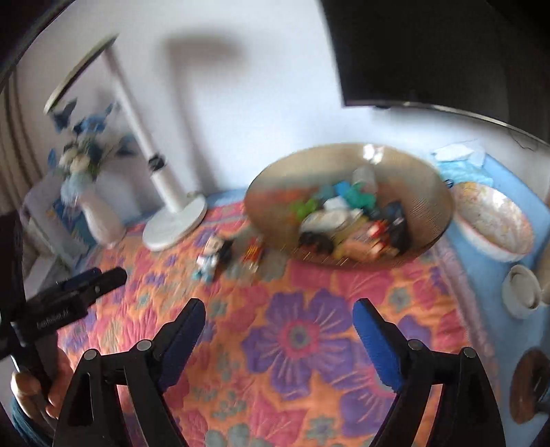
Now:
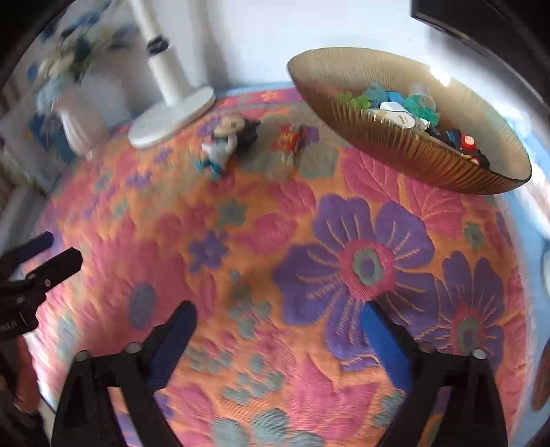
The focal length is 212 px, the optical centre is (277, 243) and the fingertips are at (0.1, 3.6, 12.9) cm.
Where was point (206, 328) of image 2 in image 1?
[203, 376]
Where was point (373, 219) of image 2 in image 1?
[307, 304]
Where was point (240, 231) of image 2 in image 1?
[223, 320]
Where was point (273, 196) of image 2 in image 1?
[242, 296]
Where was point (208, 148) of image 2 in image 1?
[202, 262]
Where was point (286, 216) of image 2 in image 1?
[250, 309]
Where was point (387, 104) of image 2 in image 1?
[329, 202]
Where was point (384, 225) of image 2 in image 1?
[315, 307]
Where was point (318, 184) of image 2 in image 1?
[272, 284]
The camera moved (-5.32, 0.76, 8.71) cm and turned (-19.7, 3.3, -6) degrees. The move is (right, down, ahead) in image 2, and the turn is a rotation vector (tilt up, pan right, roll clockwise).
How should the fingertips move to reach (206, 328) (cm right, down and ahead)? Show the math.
Match in image 1: (203, 376)
Lens distortion: too large to triangulate
Estimated depth: about 12.0 cm
Right of the camera: about -4.4 cm
Down from the camera: about 5.3 cm
From the fingertips = (right, down, depth) - fingertips = (-4.4, 5.3, 12.0) - (0.1, 3.6, 12.9) = (-4.5, 1.7, -0.9) cm
Between the fingers? maybe
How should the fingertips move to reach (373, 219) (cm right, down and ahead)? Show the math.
Match in image 1: (307, 304)
Lens distortion: too large to triangulate
Estimated depth: about 14.0 cm
Right of the camera: about 6.9 cm
Down from the camera: about -1.7 cm
From the fingertips = (right, down, depth) - fingertips = (6.9, -1.7, 14.0) - (0.1, 3.6, 12.9) = (6.8, -5.3, 1.1) cm
Between the fingers? no
